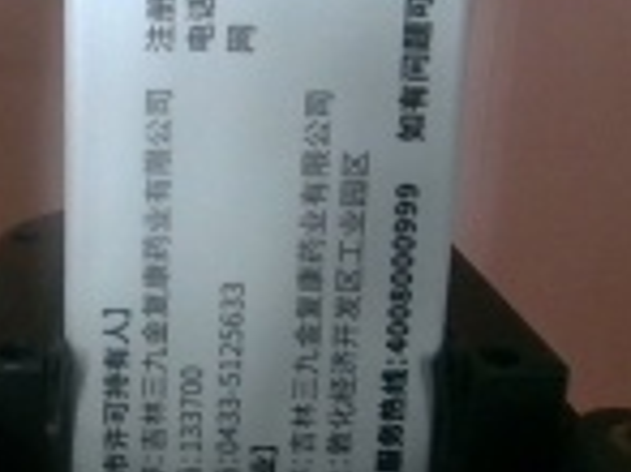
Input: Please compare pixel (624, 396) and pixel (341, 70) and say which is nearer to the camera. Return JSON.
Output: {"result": "pixel (341, 70)"}
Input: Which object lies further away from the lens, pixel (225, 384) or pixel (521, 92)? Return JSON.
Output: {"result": "pixel (521, 92)"}
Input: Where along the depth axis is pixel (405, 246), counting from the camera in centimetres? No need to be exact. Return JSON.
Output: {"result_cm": 8}
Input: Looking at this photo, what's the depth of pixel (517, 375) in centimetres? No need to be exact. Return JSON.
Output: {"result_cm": 8}
